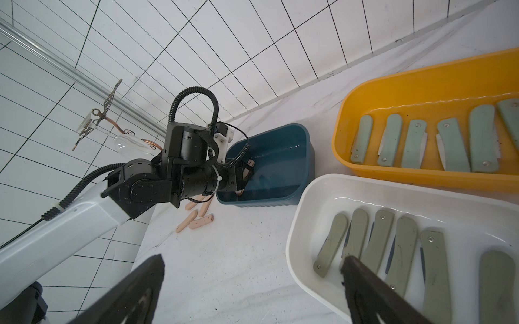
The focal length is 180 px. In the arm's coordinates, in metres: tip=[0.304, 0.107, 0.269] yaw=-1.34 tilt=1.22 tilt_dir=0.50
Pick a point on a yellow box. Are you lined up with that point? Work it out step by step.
Yellow box: at (433, 93)
Spot straight below the gripper: (359, 297)
Gap right in the image: about 0.197 m
Gap up in the image: about 0.243 m
Image right, in the arm's axes = (cos(yaw), sin(yaw)) = (cos(-1.34), sin(-1.34)) = (0.229, -0.973)
Image up, in the arm's axes = (-sin(yaw), cos(yaw)) = (0.973, 0.229)
Move = gap right * image right + gap up * image up = 0.197 * (0.229, -0.973) + 0.243 * (0.973, 0.229) = (0.282, -0.136) m
Target = tip + move = (0.304, 0.107) + (0.282, -0.136) = (0.586, -0.029) m
Length of the move = sqrt(0.282^2 + (-0.136)^2) = 0.313 m
Lined up (within 0.02 m)? 0.313 >= 0.02, so no
